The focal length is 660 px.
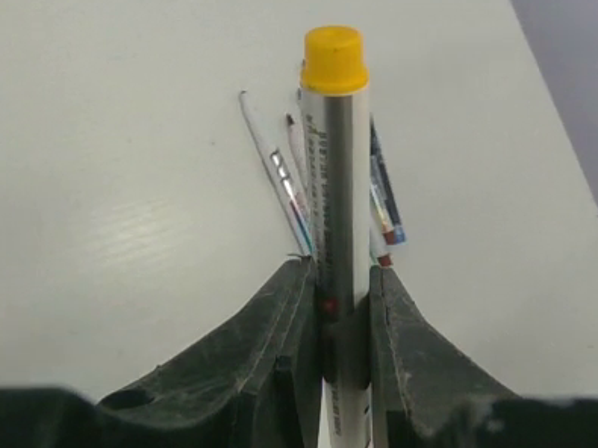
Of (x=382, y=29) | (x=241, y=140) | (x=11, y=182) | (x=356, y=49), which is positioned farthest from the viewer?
(x=382, y=29)

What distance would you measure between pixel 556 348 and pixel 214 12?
354 millimetres

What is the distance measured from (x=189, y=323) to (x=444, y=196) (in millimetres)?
223

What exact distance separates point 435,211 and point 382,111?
78 mm

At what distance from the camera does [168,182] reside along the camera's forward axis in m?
0.321

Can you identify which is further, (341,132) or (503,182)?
(503,182)

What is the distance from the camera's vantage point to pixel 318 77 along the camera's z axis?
0.099 meters

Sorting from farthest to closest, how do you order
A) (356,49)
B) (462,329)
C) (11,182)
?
(462,329) > (11,182) > (356,49)

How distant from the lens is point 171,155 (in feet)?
1.071

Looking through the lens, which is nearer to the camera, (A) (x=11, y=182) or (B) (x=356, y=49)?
(B) (x=356, y=49)

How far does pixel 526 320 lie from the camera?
1.582 feet

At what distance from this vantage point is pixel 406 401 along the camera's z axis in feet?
0.234

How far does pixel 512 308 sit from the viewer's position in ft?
1.557

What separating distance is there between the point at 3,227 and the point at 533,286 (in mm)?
381

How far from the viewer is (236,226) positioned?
0.339m

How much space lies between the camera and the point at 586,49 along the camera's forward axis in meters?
0.598

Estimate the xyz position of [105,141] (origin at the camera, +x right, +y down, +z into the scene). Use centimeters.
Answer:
(-8.7, -3.8, 30.6)

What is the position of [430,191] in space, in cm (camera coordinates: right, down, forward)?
(9.2, -2.3, 44.9)

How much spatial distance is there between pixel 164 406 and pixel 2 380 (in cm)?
21.1

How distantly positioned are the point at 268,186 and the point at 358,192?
25.1 cm

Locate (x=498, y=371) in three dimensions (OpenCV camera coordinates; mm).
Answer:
(138, 102, 444)

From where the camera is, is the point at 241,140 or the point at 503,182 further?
the point at 503,182

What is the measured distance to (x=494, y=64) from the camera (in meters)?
0.553
